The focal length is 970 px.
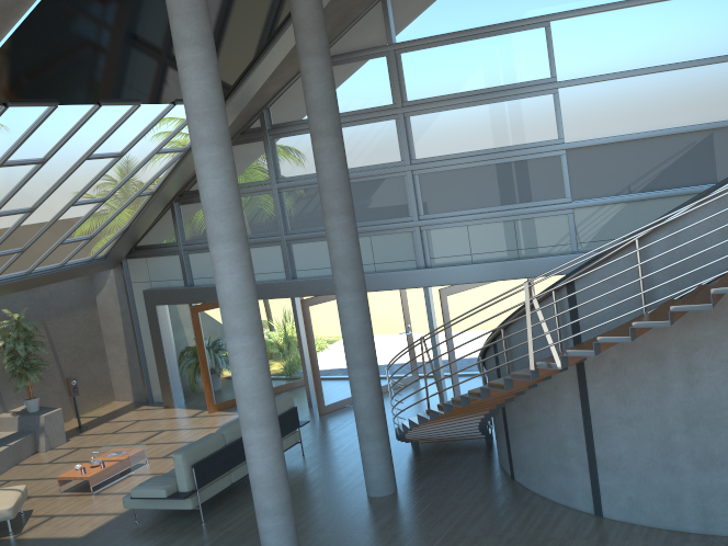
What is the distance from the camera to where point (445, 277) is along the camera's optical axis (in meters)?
15.0

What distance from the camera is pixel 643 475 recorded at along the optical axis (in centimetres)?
956

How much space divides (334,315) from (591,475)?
7167 mm

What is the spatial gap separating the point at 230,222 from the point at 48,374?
34.6 feet

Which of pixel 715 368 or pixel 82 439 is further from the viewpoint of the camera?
pixel 82 439

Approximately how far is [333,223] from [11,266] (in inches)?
275

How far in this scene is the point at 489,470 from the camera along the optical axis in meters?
12.1

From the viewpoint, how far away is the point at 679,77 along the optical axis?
13570 mm

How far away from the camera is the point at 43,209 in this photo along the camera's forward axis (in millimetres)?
14688

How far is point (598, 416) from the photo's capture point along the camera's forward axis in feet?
32.3

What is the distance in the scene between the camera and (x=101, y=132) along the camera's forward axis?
44.0ft

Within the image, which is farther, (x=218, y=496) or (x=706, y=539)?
(x=218, y=496)

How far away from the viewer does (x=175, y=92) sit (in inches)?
538

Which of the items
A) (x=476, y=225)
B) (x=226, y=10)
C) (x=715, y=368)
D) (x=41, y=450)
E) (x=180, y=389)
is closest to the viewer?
(x=715, y=368)

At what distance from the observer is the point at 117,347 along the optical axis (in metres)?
19.8

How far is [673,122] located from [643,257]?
5.29 m

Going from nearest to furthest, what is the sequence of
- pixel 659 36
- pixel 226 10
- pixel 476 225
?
pixel 226 10 < pixel 659 36 < pixel 476 225

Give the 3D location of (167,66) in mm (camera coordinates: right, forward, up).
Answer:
(-2514, 12777, 2652)

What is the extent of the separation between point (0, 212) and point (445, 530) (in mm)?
7706

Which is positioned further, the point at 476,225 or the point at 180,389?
the point at 180,389

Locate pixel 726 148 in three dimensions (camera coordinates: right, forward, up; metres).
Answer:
(5.15, 13.53, 1.77)

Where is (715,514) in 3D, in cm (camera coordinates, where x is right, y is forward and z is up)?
(339, 912, -233)

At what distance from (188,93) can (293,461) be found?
640cm
